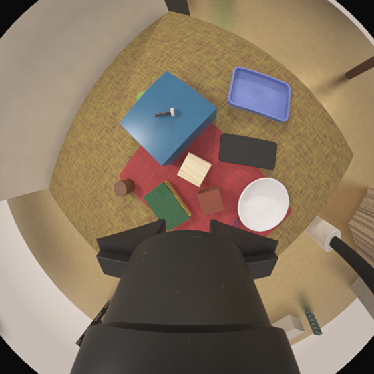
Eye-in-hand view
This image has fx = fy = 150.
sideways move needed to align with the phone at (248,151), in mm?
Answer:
148 millimeters to the right
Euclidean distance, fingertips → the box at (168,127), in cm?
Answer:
approximately 23.9 centimeters
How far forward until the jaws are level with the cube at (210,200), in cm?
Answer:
approximately 20.4 centimeters
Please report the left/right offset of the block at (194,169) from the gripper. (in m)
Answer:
0.014 meters to the right
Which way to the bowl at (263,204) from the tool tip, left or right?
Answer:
right
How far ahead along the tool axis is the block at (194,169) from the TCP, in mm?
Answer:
approximately 212 millimeters
